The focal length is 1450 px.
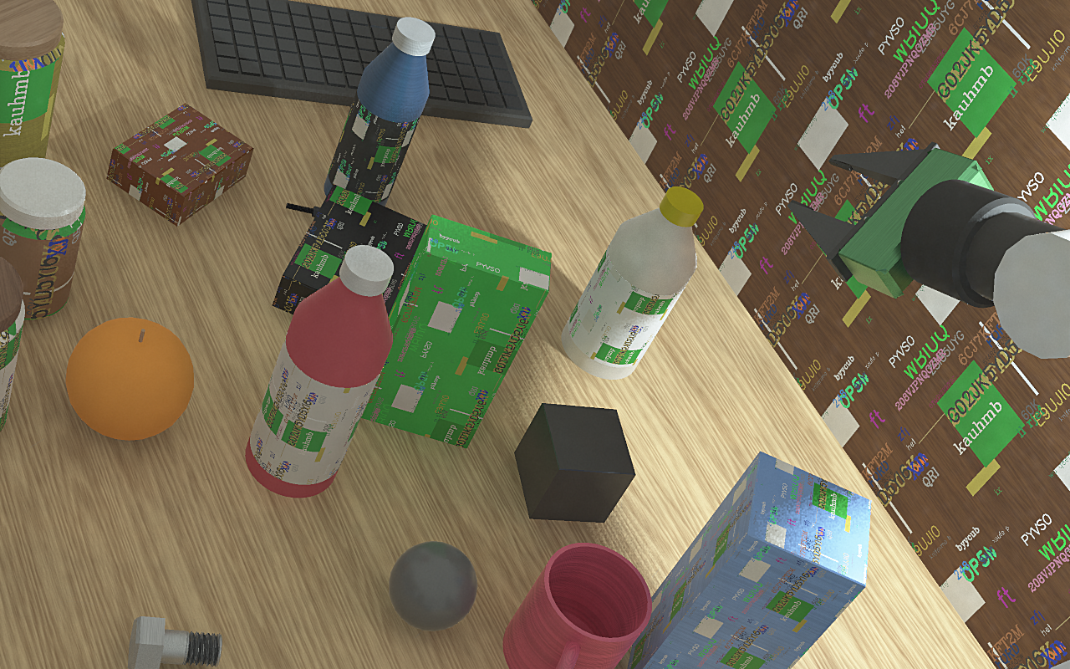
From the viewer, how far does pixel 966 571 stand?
43.84 inches

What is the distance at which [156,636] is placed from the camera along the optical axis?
83.2 cm

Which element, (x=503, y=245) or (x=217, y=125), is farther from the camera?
(x=217, y=125)

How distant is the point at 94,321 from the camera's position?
101.4cm

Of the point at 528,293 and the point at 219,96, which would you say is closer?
the point at 528,293

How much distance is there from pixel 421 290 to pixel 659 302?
0.744ft

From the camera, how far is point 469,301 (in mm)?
957

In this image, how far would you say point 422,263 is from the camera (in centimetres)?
93.6

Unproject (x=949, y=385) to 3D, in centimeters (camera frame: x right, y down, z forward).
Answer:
(31.5, 3.9, 110.8)

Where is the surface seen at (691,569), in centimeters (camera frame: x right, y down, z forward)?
(9.9, 14.9, 92.3)

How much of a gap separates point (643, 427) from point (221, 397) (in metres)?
0.331

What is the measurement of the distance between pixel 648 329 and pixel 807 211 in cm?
16.7

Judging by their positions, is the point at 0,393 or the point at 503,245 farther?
the point at 503,245

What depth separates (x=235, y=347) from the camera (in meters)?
1.044

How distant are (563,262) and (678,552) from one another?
0.970ft

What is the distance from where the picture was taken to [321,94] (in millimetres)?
1263

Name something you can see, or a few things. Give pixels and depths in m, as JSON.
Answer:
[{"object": "ball", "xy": [432, 586], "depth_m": 0.901}, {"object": "box", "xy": [179, 164], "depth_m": 1.105}]

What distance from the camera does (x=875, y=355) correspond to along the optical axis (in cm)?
116.7
